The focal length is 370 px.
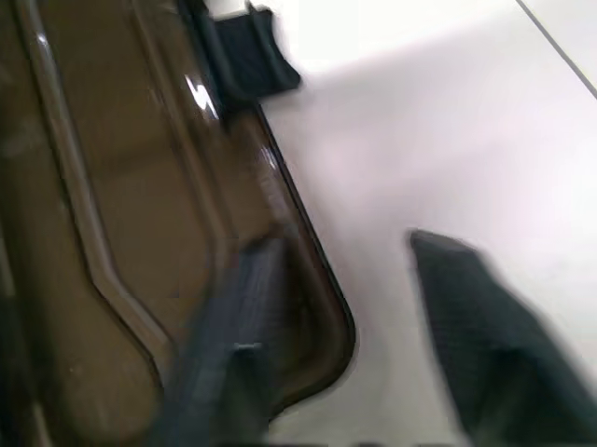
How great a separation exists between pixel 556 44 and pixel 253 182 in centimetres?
14.4

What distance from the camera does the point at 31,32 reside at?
117 millimetres

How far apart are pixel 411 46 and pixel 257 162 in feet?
0.270

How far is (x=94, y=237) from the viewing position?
0.101 meters

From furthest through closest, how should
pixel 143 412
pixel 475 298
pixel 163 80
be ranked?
pixel 163 80 > pixel 143 412 > pixel 475 298

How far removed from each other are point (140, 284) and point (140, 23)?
0.291 feet

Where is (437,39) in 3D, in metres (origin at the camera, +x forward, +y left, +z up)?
(0.147, -0.057, 0.073)

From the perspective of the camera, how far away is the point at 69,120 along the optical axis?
10.9cm

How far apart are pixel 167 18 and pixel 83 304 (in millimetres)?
97

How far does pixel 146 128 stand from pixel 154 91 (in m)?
0.014

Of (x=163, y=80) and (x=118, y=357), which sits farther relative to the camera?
(x=163, y=80)

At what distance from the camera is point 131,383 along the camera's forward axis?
89 millimetres

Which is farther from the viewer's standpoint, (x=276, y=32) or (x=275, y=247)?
(x=276, y=32)

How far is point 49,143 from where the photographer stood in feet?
0.348

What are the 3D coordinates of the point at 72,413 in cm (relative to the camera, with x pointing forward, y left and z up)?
(8.7, 5.3, -4.6)

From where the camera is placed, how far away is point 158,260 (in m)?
0.100

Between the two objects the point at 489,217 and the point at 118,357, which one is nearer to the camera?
the point at 118,357

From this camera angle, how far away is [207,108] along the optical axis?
11.7cm

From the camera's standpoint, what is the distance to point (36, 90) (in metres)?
0.111

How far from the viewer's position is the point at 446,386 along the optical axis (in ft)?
0.262

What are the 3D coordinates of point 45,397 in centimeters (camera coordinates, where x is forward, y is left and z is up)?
(8.7, 6.0, -4.2)

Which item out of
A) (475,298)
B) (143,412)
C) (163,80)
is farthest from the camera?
(163,80)

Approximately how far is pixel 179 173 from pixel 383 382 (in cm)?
8.0
